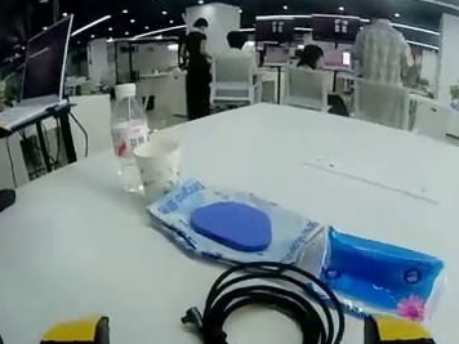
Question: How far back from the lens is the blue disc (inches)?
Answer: 13.1in

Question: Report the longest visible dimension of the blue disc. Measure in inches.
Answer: 4.2in

